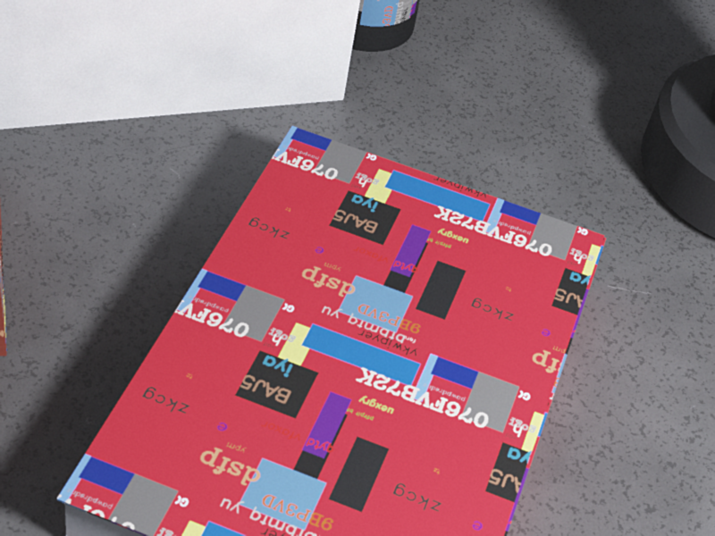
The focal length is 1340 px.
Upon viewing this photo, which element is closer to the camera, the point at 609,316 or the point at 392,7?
the point at 609,316

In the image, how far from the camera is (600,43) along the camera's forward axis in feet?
2.161

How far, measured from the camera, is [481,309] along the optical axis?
1.609ft

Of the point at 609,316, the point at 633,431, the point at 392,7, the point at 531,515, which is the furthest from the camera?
the point at 392,7

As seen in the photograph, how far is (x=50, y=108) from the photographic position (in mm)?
560

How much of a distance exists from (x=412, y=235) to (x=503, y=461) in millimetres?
104

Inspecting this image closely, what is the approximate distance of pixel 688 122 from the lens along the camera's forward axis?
57.0 centimetres

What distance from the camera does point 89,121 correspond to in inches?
22.50

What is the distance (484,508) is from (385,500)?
0.032 metres

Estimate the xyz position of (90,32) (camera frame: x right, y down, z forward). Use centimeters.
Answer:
(-10.7, -9.4, 53.7)

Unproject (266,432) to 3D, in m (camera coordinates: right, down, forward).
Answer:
(-0.030, 0.054, 0.441)

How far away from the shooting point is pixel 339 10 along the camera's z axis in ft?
1.852

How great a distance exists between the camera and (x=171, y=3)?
537 millimetres

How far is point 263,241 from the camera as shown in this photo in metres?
0.498

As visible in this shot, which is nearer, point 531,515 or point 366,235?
point 531,515

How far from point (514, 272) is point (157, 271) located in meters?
0.137

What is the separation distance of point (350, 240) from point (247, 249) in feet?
0.130

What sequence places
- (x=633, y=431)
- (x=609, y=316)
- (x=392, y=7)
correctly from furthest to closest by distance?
(x=392, y=7)
(x=609, y=316)
(x=633, y=431)

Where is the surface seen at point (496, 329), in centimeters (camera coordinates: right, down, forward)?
(5.0, 2.2, 48.5)

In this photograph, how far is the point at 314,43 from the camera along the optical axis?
0.574m

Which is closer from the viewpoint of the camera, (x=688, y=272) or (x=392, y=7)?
(x=688, y=272)

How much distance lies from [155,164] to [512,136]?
0.161m

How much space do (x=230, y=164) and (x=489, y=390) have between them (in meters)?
0.165
